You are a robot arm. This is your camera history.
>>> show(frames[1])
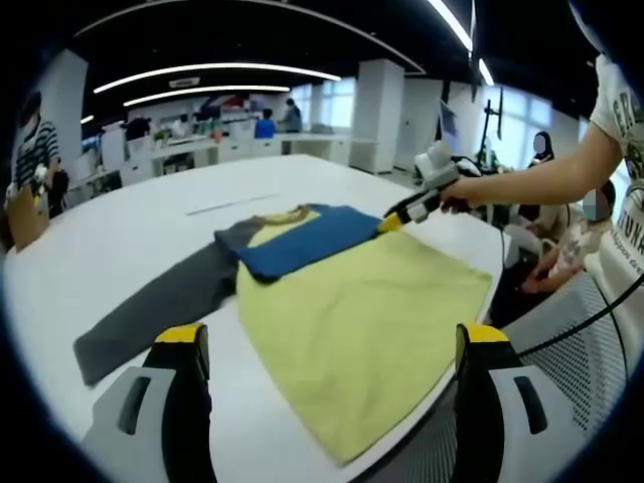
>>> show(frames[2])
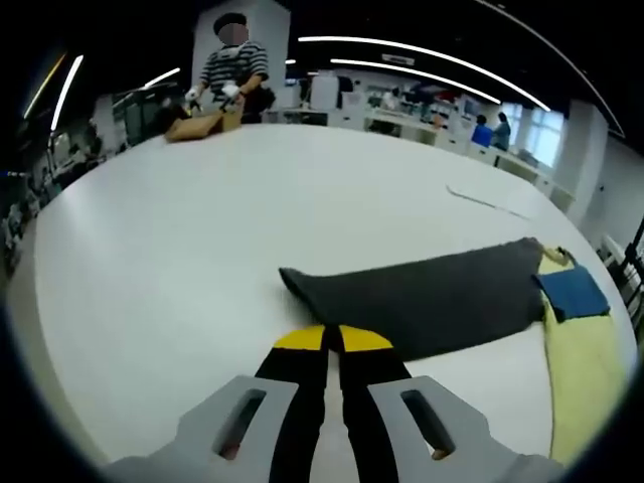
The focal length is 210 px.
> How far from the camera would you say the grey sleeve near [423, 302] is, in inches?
6.9 inches.
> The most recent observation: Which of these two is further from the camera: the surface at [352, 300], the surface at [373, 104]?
The surface at [373, 104].
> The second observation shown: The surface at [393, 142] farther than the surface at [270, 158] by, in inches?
11.6 inches.
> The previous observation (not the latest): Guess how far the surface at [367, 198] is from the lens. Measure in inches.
24.2 inches.
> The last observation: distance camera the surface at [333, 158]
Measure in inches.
20.0 inches.
